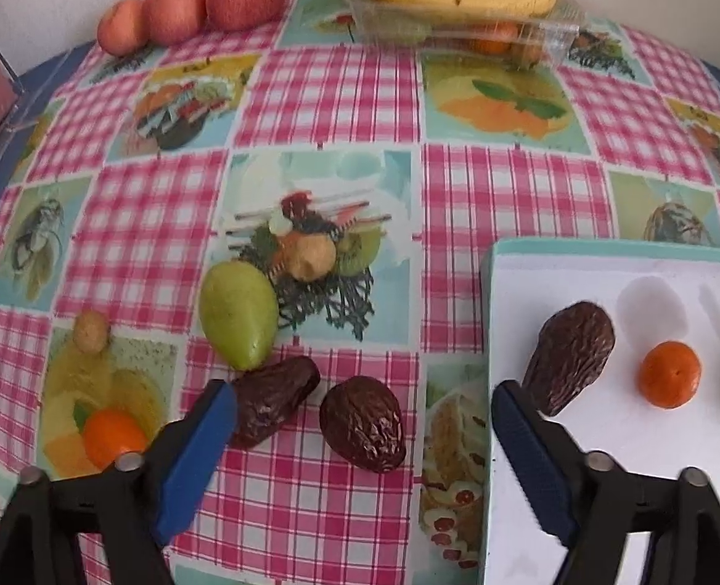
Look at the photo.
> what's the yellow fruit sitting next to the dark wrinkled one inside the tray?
It's orange, not yellow.
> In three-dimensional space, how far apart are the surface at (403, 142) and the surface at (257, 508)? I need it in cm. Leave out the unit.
22.1
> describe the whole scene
A gripper with two blue-padded fingers is over a table with a pink checked, fruit-patterned cloth. Dark wrinkled date-like fruits, a green fruit, a small orange one and a little round brown item lie on the cloth, and a white tray with a teal rim on the right holds another dark wrinkled fruit and an orange one. Reddish fruits and a clear plastic container of produce sit at the back.
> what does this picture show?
A two-fingered gripper above assorted fruit on a patterned tablecloth, with some of the fruit in a white tray on the right.
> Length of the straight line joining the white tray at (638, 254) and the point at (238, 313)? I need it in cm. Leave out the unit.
21.0
